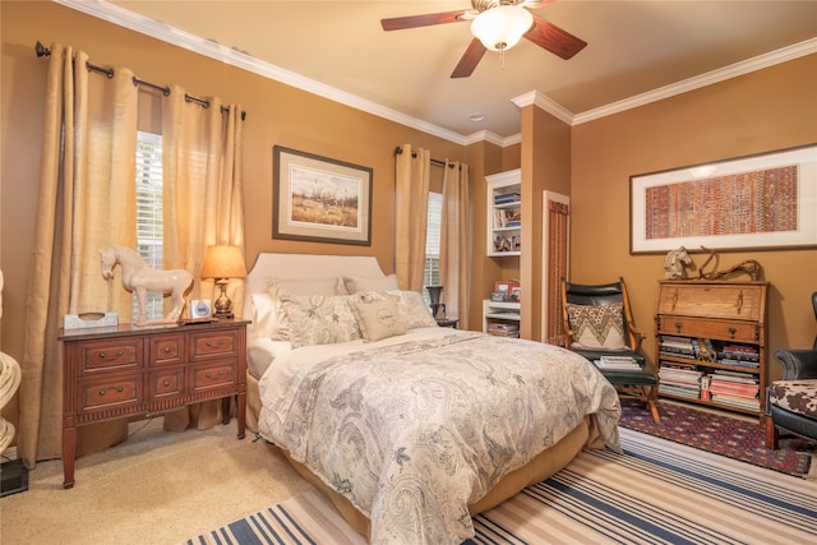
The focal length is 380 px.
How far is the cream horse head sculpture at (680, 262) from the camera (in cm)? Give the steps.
Endpoints: (681, 246), (680, 278)
Real size ~ 28.5 cm
Apparent size = sqrt((681 - 680)**2 + (278 - 246)**2) = 32 px
Distance = focal length * real size / apparent size = 380 * 28.5 / 32 = 338.4 cm
